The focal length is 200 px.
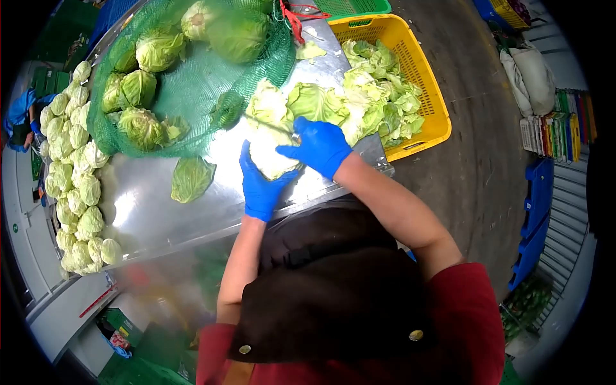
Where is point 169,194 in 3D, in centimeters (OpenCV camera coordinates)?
(-40.6, 1.8, 51.0)

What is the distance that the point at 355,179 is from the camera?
11.89 inches

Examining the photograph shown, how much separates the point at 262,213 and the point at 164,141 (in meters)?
0.369

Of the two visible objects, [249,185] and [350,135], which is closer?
[249,185]

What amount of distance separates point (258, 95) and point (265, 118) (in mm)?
59

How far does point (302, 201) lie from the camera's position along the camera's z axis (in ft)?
1.594

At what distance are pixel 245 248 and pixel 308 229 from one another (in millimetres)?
128

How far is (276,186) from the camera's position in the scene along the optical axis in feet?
1.241

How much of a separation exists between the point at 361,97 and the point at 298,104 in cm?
15.4

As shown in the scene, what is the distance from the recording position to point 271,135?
36.5cm

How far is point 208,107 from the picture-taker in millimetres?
459

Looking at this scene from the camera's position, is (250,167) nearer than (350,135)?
Yes

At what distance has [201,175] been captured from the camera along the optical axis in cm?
47.0

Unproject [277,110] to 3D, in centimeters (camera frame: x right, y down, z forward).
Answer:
(-5.2, -16.9, 40.5)

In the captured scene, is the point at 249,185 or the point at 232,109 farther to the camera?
the point at 232,109

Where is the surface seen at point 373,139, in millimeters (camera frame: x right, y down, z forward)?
(186, -124, 471)

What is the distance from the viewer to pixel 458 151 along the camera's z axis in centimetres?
120.8

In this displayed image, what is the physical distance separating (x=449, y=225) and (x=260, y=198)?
1812 millimetres

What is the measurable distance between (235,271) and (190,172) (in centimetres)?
27.9

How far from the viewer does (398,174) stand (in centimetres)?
128.0

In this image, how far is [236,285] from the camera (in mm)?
328
